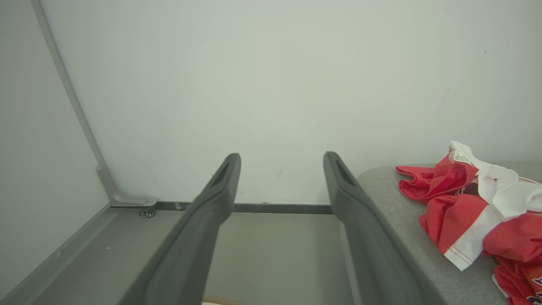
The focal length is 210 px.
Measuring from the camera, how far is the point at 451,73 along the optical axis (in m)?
0.581

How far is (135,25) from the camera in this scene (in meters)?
0.651

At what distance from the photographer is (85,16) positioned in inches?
25.98

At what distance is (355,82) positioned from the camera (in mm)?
633

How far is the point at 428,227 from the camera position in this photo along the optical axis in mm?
310

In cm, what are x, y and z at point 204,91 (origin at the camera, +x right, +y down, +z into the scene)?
(-22.9, -26.1, 71.8)

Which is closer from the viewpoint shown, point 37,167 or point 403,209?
point 403,209

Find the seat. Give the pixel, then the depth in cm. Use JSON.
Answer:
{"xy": [394, 199], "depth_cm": 42.7}

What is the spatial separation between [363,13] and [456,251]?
0.590 m

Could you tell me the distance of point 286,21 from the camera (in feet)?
1.915

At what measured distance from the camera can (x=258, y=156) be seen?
81.2cm

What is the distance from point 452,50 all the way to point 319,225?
27.82 inches

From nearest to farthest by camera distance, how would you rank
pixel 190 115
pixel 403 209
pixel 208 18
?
pixel 403 209
pixel 208 18
pixel 190 115

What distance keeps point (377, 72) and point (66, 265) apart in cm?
126.8

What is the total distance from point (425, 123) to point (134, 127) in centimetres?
104.6

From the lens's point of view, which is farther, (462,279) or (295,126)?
(295,126)

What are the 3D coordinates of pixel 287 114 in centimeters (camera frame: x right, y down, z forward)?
(5.5, -18.2, 71.5)

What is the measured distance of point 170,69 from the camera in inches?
27.60
